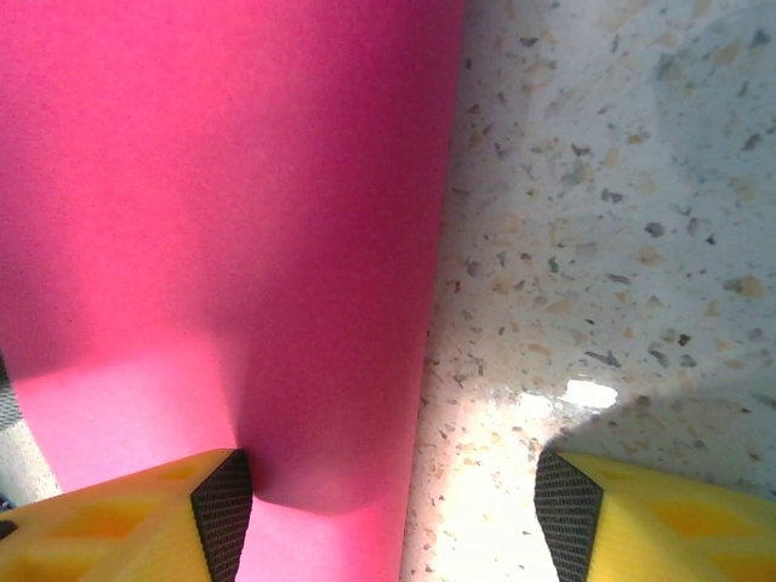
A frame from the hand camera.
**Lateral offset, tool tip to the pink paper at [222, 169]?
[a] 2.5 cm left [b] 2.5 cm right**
a

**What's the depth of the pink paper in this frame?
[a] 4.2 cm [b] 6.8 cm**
b

